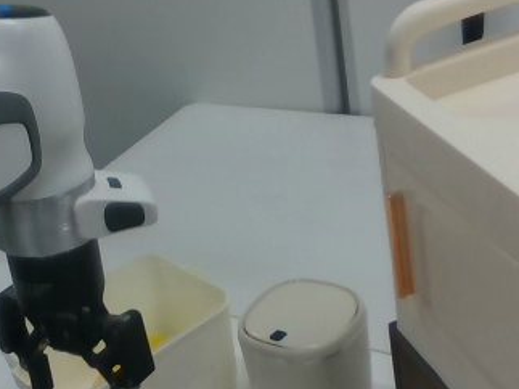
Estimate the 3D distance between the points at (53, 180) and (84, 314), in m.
0.123
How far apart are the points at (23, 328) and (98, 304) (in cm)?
11.2
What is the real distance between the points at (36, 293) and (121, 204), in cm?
9.8
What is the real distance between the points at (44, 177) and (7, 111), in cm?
7.1
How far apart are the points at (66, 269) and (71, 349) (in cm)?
8.9
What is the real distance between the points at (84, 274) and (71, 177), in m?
0.083
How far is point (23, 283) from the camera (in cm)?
77.0
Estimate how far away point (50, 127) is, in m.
0.698
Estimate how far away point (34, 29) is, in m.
0.673
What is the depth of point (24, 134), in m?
0.667
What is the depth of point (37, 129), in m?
0.692
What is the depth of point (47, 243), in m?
0.737
